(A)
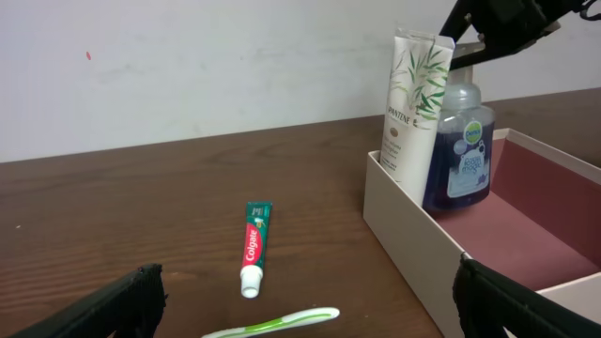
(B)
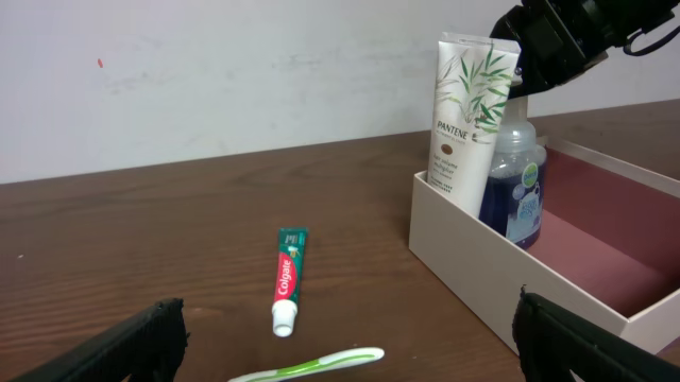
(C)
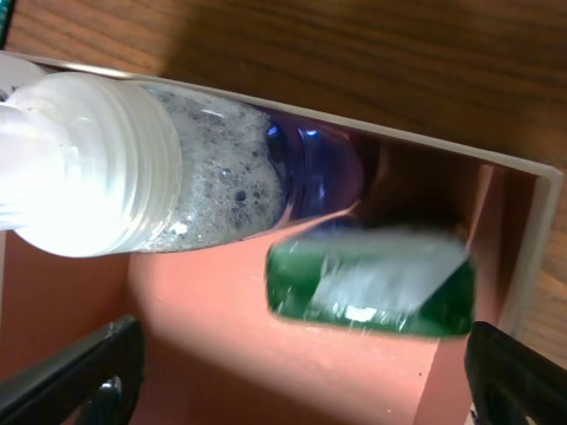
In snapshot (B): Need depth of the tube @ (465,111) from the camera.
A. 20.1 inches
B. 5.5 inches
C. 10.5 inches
C. 10.5 inches
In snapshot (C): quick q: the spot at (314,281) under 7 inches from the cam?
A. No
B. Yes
B. Yes
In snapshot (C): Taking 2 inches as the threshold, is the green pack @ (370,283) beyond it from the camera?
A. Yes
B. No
A. Yes
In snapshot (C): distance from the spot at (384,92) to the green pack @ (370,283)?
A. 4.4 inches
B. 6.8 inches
A. 4.4 inches
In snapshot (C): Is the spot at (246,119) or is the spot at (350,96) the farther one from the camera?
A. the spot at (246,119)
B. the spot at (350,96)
B. the spot at (350,96)
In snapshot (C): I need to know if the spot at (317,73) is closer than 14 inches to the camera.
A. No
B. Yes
B. Yes
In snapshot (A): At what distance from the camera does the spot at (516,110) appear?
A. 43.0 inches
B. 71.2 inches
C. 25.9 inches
C. 25.9 inches
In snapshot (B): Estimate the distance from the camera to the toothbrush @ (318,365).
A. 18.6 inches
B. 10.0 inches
B. 10.0 inches
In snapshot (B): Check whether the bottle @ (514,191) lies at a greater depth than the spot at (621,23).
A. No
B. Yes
B. Yes
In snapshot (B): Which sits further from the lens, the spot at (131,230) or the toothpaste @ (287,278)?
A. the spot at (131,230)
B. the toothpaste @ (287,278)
A. the spot at (131,230)
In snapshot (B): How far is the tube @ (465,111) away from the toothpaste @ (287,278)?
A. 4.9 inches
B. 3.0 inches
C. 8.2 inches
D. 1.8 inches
C. 8.2 inches
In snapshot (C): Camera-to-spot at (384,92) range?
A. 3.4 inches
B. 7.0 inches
B. 7.0 inches
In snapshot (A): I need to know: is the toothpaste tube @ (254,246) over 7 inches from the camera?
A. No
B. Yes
B. Yes
